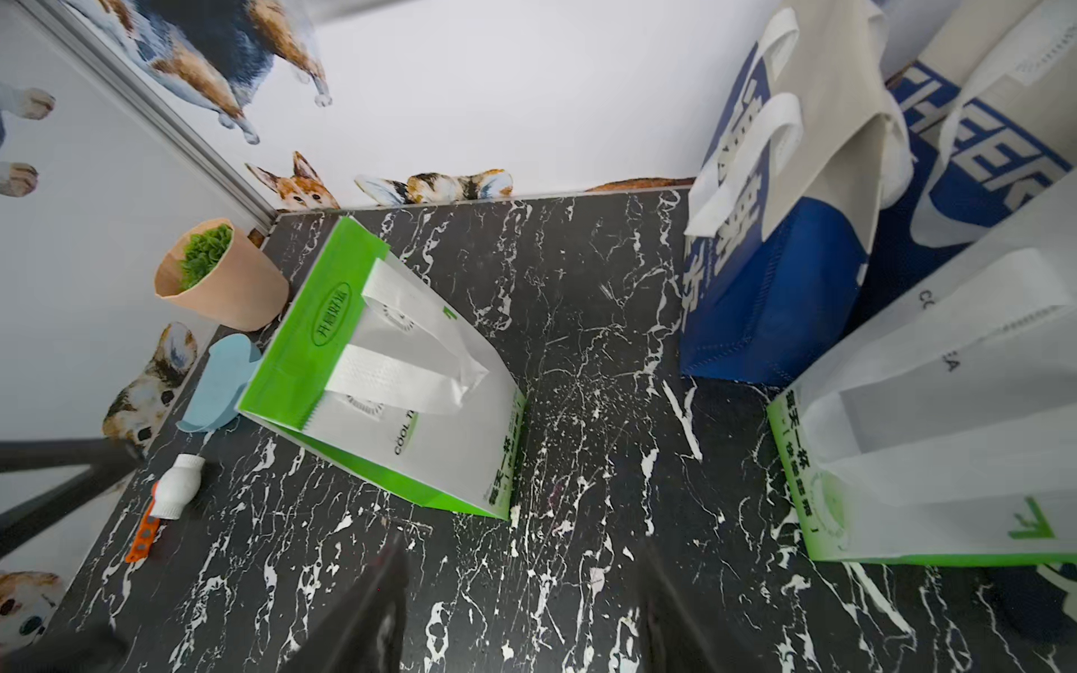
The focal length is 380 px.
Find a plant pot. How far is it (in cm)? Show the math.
Location: (241, 295)
Edge pixels: (208, 317), (244, 233)
Apparent size = √((244 − 208)² + (317 − 233)²) = 91 px
True size ≈ 12.3 cm
Depth = focal length × true size / apparent size = 380 × 12.3 / 91 = 51.4 cm
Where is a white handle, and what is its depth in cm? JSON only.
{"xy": [376, 377], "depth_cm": 20.9}
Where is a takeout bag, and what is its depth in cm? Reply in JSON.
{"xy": [925, 426], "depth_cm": 17.7}
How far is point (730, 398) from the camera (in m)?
0.369
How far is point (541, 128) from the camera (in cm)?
50.3
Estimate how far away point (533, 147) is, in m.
0.526
